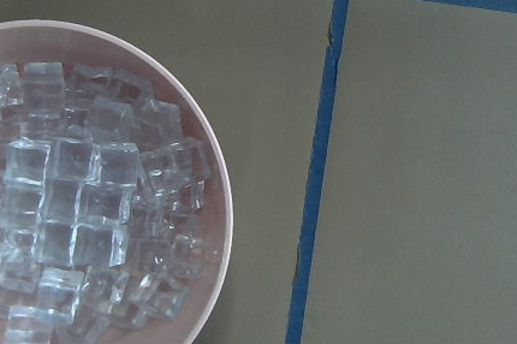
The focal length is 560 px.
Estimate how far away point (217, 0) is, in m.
0.381
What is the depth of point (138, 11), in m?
0.381
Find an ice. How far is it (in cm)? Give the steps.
Position in the image: (27, 333)
Edges: (6, 329), (50, 336)
Apparent size = sqrt((50 - 6)^2 + (336 - 329)^2) = 45 px
Physical size ≈ 2.5 cm
Distance from the camera = focal length * physical size / apparent size = 560 * 2.5 / 45 = 31.1 cm
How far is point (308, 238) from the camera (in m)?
0.375
